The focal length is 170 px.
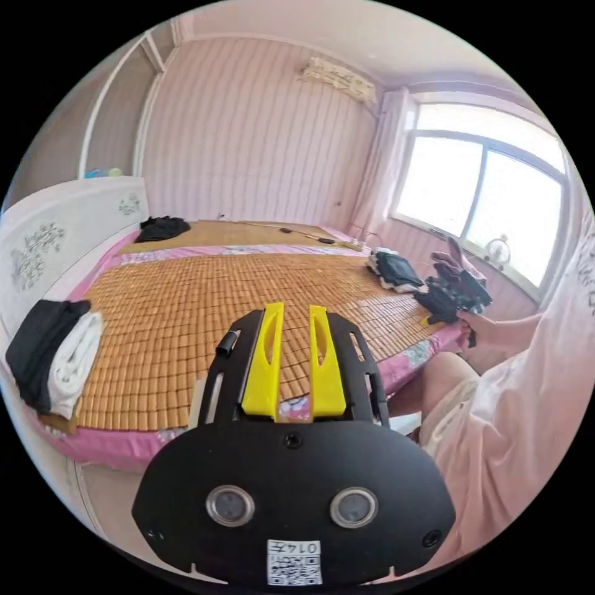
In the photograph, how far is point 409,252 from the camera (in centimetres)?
177.0

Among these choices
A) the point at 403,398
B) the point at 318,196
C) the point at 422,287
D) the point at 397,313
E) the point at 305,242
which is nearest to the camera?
the point at 403,398

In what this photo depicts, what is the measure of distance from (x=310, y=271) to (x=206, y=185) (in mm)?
1698

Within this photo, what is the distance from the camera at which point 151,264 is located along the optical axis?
74.7 cm

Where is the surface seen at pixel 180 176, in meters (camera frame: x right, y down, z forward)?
(-1.332, -1.403, 1.337)

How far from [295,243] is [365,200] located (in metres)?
1.540

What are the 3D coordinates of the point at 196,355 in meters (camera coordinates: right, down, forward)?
(-0.276, 0.138, 0.401)

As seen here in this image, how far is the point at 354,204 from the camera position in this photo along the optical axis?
7.696 feet

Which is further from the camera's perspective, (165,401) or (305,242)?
(305,242)

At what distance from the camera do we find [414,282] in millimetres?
979

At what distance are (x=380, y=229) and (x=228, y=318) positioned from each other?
2.304 m

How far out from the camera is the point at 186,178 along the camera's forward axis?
1.385 m

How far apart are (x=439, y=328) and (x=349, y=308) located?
51.1 cm

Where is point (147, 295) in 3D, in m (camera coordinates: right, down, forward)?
(-0.620, -0.030, 0.545)

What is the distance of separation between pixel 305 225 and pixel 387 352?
1.956m

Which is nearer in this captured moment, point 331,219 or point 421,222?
point 421,222

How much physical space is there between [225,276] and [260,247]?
47.5 cm

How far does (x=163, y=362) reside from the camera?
13.95 inches

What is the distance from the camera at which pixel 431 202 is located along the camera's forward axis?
1.499m

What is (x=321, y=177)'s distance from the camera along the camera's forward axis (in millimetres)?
1966

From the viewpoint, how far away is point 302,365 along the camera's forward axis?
45.1cm

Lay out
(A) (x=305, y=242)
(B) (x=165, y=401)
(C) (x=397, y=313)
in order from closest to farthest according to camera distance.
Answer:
(B) (x=165, y=401)
(C) (x=397, y=313)
(A) (x=305, y=242)

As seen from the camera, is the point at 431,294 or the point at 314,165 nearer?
the point at 431,294
